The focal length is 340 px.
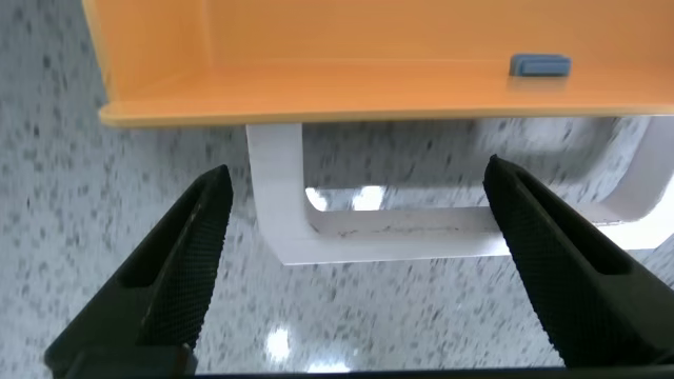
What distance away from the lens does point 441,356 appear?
7.51 inches

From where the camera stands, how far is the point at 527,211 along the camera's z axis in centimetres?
9.0

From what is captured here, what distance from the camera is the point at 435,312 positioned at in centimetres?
17.6

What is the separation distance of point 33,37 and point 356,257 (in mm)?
129

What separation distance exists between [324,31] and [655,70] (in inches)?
4.63

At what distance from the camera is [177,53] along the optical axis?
0.320ft

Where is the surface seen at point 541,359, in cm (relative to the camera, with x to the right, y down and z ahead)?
(12.6, 10.2, 20.0)

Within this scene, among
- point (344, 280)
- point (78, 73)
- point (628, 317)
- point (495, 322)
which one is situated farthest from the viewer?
point (495, 322)

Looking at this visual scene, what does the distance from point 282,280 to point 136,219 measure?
0.068 metres

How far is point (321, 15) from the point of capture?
0.367 feet

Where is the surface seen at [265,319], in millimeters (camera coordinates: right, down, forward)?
(-32, 65, 168)

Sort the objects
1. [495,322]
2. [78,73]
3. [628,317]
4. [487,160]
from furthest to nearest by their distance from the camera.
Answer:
[495,322] > [487,160] > [78,73] > [628,317]

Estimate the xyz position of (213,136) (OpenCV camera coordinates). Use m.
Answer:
(-0.044, -0.019, 0.127)

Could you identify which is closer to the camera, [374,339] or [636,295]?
[636,295]

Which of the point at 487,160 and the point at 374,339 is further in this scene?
the point at 374,339

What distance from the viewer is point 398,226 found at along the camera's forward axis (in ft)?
0.404

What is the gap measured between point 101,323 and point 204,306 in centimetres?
3.1

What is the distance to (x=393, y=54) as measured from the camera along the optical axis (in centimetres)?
11.8

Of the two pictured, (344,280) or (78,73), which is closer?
(78,73)

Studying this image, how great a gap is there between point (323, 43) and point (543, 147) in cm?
10.0

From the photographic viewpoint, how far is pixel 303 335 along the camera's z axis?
17.5 cm

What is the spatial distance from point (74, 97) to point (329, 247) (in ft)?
0.338

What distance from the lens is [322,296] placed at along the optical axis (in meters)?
0.165
